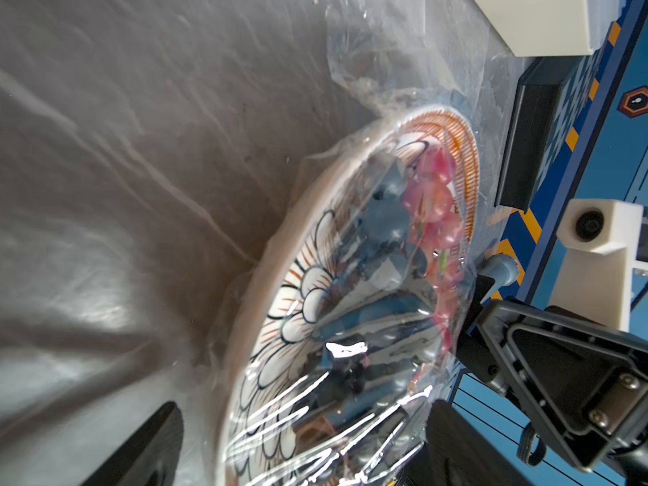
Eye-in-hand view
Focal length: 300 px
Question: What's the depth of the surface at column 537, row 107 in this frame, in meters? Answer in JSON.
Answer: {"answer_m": 0.340}

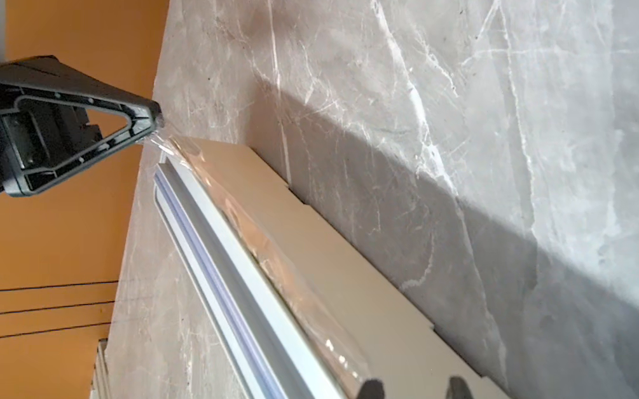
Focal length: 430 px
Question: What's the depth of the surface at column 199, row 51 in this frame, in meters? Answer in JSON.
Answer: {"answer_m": 0.497}

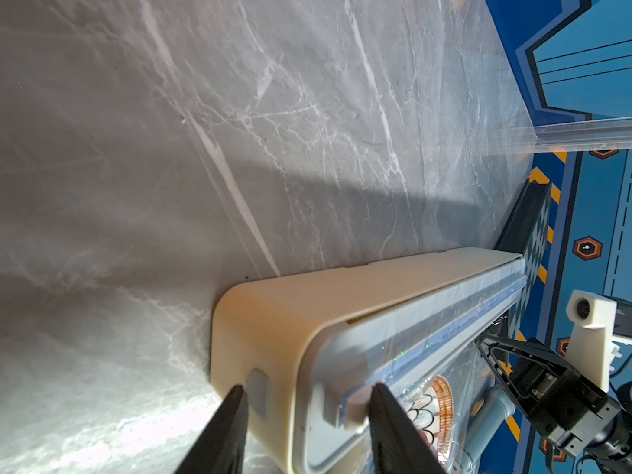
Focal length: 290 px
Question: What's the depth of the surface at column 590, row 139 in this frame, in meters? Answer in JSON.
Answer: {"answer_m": 0.608}

